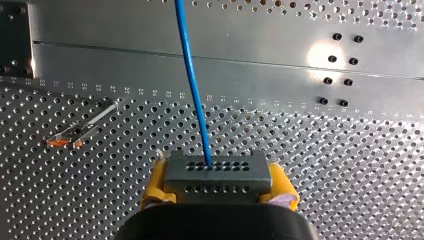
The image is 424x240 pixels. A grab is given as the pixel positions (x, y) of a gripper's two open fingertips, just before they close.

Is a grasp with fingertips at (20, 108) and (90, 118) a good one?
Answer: No

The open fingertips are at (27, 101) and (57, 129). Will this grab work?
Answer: No

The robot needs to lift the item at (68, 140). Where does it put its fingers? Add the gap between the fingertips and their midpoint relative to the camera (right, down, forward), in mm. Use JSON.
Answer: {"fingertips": [[74, 115], [74, 151]], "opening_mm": 41, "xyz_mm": [-145, 6, 316]}

